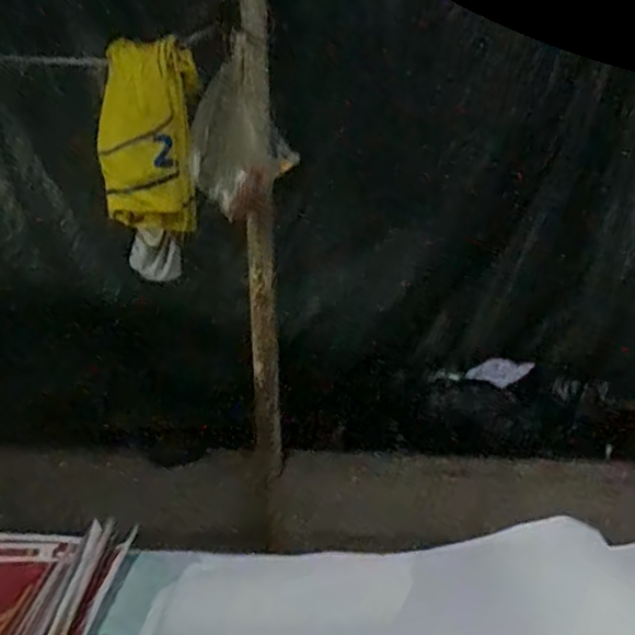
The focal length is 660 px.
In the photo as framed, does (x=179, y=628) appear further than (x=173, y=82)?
No

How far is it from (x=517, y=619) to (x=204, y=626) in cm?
44.5

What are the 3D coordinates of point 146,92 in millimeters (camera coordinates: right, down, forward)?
(-344, -452, 1321)

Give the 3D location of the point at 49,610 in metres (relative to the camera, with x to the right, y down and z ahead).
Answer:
(-0.410, 0.448, 1.006)

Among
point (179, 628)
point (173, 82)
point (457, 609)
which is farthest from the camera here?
point (173, 82)

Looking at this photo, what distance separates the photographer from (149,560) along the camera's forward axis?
3.714ft

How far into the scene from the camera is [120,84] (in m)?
1.289

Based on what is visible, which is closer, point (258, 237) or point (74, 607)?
point (74, 607)

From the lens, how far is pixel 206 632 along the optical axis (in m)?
0.953

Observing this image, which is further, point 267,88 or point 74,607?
point 267,88

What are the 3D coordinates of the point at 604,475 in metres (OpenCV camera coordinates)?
(0.774, 0.426, 1.772)

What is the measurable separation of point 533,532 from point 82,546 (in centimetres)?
73.8

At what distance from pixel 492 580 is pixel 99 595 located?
610mm

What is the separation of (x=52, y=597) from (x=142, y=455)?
18.87 inches

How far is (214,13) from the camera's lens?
1.243 m

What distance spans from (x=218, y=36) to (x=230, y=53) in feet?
0.138

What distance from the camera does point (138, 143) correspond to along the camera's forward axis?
4.361 ft

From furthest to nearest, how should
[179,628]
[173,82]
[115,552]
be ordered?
[173,82]
[115,552]
[179,628]

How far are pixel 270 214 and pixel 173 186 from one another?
0.759 ft

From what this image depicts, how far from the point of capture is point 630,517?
5.584 ft

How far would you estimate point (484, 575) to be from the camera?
0.945m

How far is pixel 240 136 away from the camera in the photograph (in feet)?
4.407

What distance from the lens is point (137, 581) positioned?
1082 mm
